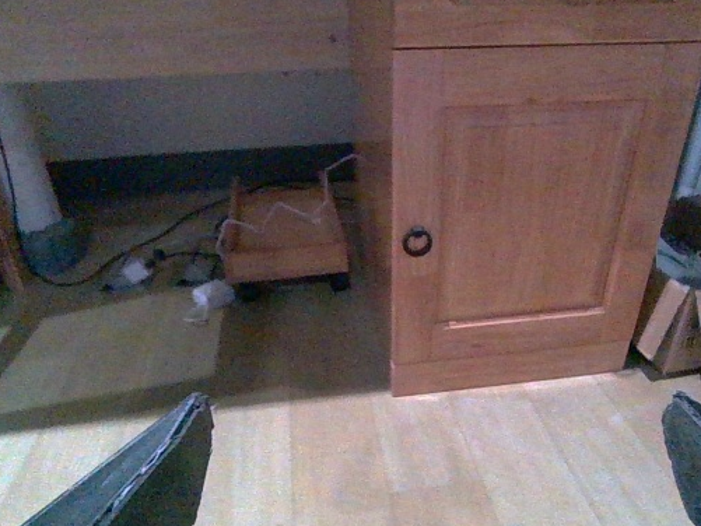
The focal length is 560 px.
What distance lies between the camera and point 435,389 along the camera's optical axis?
0.875m

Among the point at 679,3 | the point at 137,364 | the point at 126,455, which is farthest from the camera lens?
the point at 137,364

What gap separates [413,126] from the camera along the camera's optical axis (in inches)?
27.38

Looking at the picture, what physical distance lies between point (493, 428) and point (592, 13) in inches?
22.71

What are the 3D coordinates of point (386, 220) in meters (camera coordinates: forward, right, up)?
(0.787, 0.052, 0.059)

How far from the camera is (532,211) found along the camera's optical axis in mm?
755

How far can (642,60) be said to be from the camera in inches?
26.86

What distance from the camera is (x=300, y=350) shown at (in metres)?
1.028

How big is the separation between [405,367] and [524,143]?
14.61 inches

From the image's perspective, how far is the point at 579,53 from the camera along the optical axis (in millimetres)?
669

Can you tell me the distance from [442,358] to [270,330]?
0.386 m

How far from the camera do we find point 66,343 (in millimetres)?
1105

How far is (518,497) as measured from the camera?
0.709m

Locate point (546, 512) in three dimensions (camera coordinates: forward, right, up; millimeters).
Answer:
(685, 252, -322)

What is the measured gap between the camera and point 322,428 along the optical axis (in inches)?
33.31

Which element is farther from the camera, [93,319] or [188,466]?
[93,319]

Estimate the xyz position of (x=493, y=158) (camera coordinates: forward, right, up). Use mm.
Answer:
(719, 185, 135)

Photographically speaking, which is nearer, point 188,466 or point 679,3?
point 188,466

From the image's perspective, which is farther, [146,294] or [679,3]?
[146,294]

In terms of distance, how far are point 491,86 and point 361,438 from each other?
0.523 meters

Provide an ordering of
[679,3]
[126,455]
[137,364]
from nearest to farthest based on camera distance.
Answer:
[126,455] < [679,3] < [137,364]

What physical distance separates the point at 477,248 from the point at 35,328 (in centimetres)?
91.8

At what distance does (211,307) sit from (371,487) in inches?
23.07
